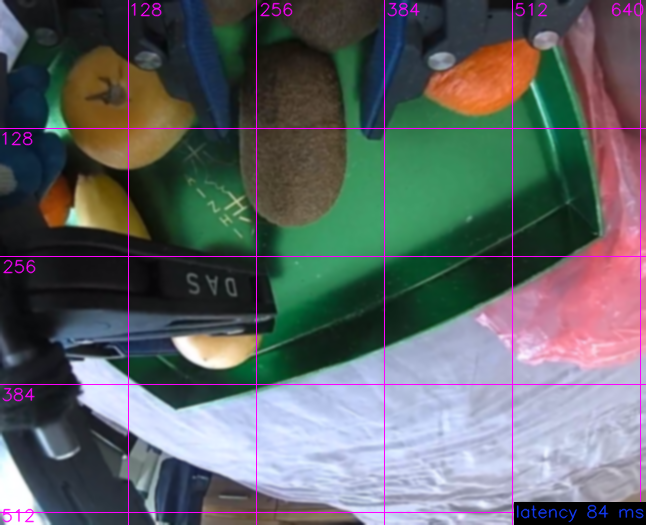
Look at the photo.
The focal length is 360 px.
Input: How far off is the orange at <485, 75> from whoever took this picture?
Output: Depth: 8.9 cm.
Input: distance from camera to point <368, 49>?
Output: Around 11.6 cm.
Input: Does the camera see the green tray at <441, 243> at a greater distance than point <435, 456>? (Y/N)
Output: N
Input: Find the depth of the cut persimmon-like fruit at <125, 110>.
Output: Estimated at 9.7 cm.
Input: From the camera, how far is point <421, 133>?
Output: Roughly 13.9 cm from the viewpoint.
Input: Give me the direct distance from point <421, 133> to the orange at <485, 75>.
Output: Approximately 5.1 cm.
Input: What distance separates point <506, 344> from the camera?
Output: Maybe 17.5 cm.
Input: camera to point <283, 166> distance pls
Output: 11.7 cm, roughly.
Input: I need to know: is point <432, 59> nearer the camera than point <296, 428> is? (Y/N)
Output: Y
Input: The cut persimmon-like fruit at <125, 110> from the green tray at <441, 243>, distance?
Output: Best guess: 15.0 cm.
